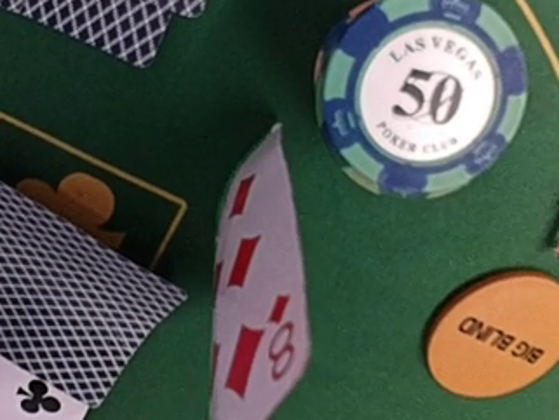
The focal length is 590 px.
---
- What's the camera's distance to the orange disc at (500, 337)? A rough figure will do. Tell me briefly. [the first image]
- 172 mm, roughly.
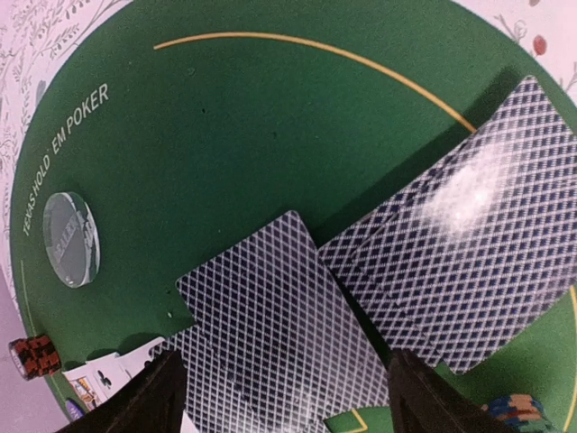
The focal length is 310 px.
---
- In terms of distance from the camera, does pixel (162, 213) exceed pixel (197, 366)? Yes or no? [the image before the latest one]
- no
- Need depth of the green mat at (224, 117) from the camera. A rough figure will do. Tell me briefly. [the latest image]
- Somewhere near 113 mm.
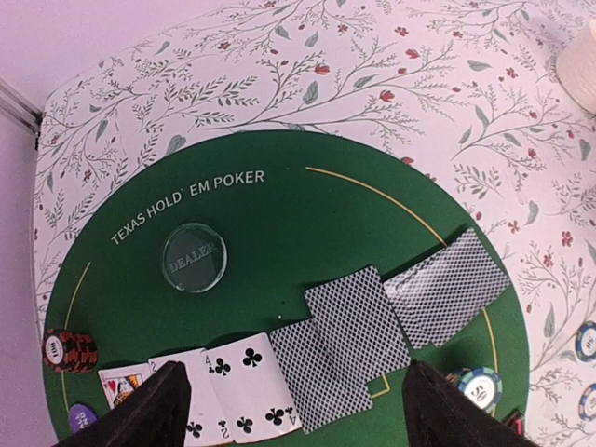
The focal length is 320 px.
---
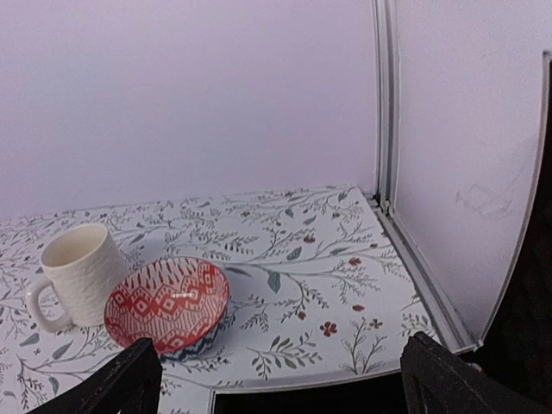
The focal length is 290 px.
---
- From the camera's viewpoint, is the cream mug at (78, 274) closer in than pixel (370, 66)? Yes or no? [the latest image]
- yes
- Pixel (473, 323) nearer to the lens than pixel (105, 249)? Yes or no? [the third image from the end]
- yes
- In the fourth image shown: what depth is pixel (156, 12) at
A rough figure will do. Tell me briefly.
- The camera is 388 mm from pixel (156, 12).
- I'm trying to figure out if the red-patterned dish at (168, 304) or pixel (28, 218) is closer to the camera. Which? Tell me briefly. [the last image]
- The red-patterned dish at (168, 304) is nearer the lens.
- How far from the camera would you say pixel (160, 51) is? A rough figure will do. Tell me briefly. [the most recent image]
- About 419 mm.
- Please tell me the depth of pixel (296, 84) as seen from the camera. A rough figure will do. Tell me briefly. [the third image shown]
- Looks like 306 mm.
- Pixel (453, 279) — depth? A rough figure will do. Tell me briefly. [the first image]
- Approximately 164 mm.
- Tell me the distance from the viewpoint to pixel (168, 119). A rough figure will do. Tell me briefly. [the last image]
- 472 mm or so.
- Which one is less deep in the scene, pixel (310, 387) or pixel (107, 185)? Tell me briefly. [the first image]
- Closer: pixel (107, 185)
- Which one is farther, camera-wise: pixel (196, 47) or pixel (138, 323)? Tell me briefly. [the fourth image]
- Pixel (196, 47) is further away.
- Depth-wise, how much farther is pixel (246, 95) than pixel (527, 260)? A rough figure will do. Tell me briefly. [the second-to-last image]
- Roughly 77 mm farther from the camera.
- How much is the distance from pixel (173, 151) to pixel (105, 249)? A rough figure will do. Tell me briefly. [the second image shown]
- Straight line: 75 mm.
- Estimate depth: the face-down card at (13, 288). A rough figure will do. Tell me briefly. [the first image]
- 162 mm from the camera.
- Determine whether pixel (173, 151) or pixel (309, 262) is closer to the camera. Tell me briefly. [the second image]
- That's pixel (309, 262).
